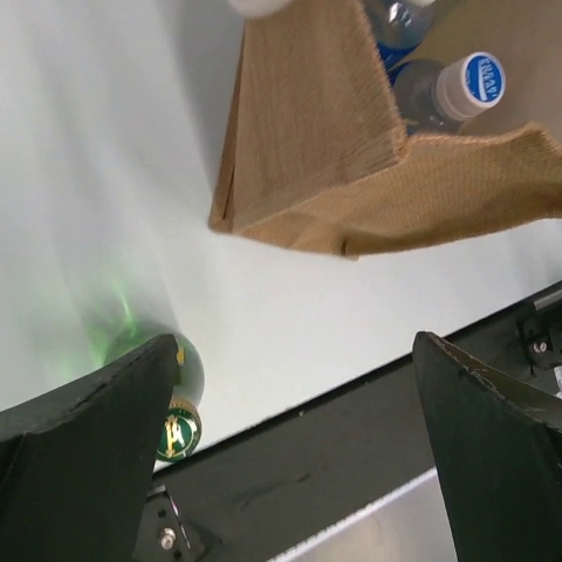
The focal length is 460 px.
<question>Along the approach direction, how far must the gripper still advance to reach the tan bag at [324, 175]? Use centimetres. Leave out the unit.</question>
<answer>10.0</answer>
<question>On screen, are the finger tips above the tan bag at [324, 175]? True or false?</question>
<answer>false</answer>
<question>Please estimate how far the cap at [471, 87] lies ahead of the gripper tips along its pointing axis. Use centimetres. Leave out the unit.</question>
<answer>15.3</answer>
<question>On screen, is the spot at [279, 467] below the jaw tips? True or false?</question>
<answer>true</answer>
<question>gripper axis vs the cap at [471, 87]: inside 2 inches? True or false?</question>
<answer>false</answer>
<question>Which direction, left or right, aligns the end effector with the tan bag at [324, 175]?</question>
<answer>right</answer>
